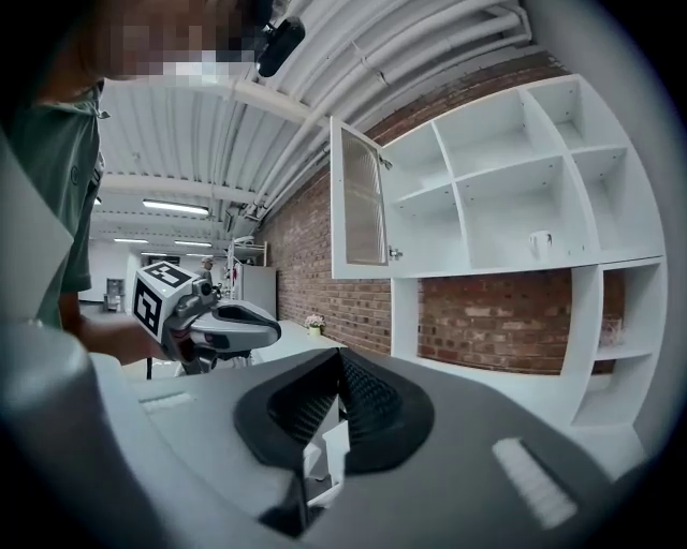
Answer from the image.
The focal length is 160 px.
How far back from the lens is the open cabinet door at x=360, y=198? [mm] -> about 544 millimeters
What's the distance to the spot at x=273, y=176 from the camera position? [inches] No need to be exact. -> about 63 inches
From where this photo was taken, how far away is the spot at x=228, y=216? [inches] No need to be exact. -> about 105 inches
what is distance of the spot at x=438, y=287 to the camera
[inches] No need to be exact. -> about 29 inches
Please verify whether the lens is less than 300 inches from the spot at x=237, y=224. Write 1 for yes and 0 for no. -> 1
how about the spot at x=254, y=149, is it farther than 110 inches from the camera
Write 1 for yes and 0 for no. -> 0
